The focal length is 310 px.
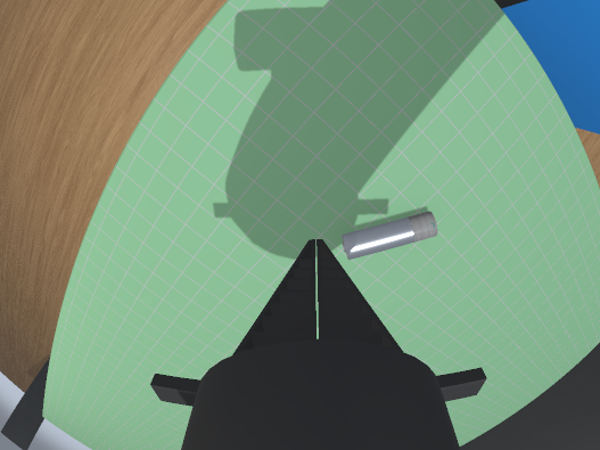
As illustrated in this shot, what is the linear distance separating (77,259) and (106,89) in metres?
1.148

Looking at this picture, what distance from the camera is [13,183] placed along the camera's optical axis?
1200 mm

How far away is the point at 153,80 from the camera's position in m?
1.008

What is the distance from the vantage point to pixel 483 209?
8.07 inches

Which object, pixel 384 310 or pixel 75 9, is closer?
pixel 384 310

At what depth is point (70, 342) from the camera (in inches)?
11.52

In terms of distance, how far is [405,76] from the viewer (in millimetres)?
169

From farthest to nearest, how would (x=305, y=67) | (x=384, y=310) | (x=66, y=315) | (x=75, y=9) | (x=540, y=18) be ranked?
(x=75, y=9), (x=540, y=18), (x=66, y=315), (x=384, y=310), (x=305, y=67)

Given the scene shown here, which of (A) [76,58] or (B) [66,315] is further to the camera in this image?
(A) [76,58]

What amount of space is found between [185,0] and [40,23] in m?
0.822

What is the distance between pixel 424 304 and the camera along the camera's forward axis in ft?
0.799

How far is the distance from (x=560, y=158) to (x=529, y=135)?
44 mm

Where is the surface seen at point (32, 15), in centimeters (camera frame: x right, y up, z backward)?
(-133.5, 98.6, -82.9)

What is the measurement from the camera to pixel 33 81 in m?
0.976

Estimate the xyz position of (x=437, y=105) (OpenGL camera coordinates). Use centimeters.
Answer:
(9.0, 7.8, -17.5)

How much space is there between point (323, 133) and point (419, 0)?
0.111m

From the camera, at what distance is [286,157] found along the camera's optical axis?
0.195 metres
